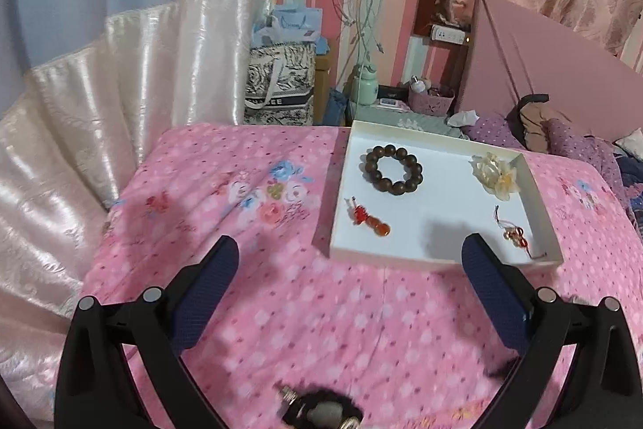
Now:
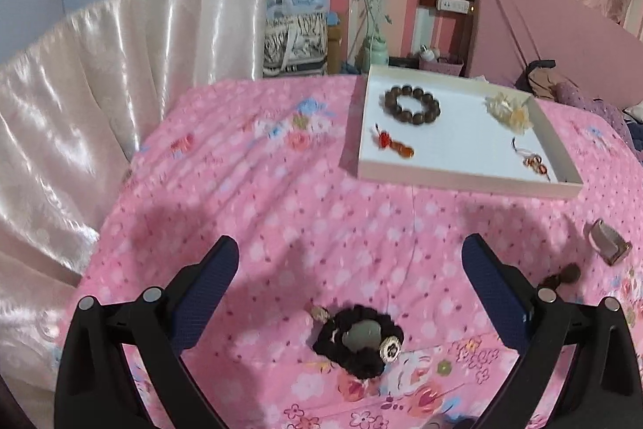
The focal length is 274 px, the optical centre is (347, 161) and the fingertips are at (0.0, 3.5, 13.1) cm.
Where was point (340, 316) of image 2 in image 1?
[306, 398]
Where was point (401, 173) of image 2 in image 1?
[373, 259]
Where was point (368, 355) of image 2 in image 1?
out of view
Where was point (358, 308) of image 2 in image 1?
[322, 391]
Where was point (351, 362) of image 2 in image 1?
out of view
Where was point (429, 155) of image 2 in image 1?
[405, 234]
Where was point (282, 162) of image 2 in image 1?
[254, 238]
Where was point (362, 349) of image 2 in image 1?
[323, 427]
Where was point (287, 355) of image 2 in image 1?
[259, 424]
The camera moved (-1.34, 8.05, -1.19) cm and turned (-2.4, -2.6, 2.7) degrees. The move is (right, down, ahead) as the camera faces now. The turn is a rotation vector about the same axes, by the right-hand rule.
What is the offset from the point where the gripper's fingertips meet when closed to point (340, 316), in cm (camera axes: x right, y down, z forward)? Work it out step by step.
In image 1: (306, 398)
Lens distortion: too large to triangulate
Depth ≈ 19.3 cm
Right of the camera ≈ -0.5 cm
Down from the camera ≈ 12.3 cm
Offset = (right, down, depth) - fingertips = (-0.5, 12.3, 19.3) - (0.0, 3.5, 13.1) = (-0.5, 8.8, 6.2) cm
Is that point where the fingertips would close? no
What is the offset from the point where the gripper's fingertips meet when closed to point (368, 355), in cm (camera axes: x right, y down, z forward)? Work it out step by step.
In image 1: out of view, so can't triangulate
Depth ≈ 16.3 cm
Right of the camera ≈ 1.5 cm
Down from the camera ≈ 14.1 cm
Offset = (right, down, depth) - fingertips = (1.5, 14.1, 16.3) - (0.0, 3.5, 13.1) = (1.5, 10.6, 3.2) cm
Is that point where the fingertips would close? no
